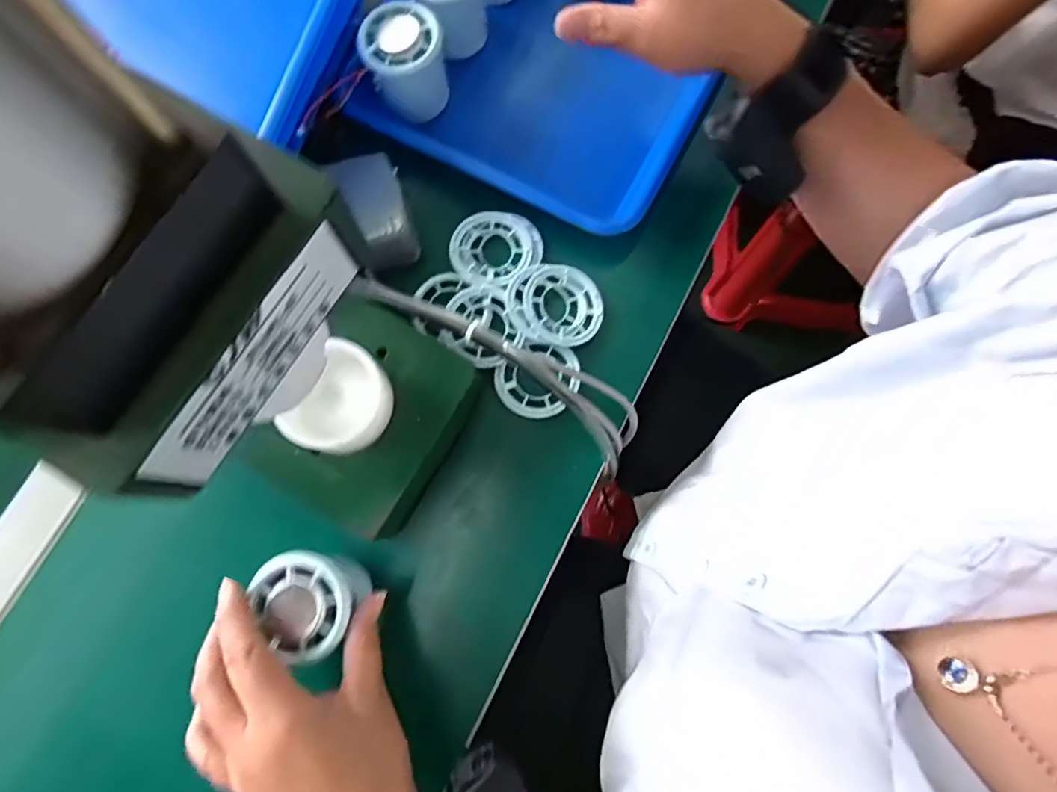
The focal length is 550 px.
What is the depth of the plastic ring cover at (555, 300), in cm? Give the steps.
Edge pixels: (506, 306), (604, 307)
True size ≈ 6.8 cm
Apparent size = √((604 - 506)² + (307 - 306)²) = 98 px
Depth = focal length · true size / apparent size = 550 · 6.8 / 98 = 38.2 cm
